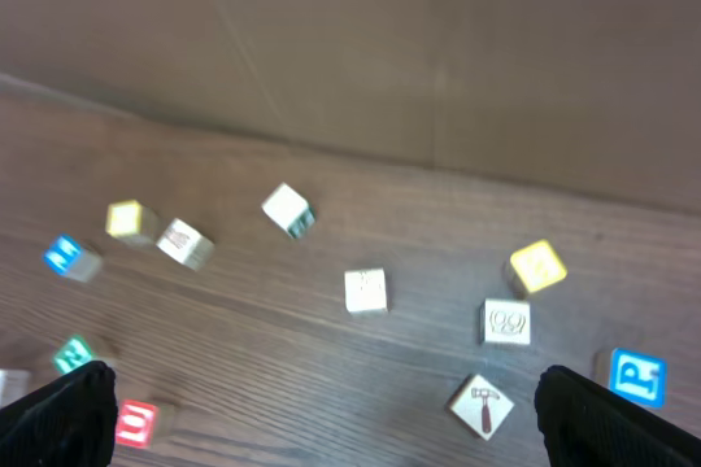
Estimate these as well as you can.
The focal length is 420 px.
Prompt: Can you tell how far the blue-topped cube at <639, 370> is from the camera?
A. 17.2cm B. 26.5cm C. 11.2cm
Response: B

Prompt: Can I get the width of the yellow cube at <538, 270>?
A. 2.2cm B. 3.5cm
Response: B

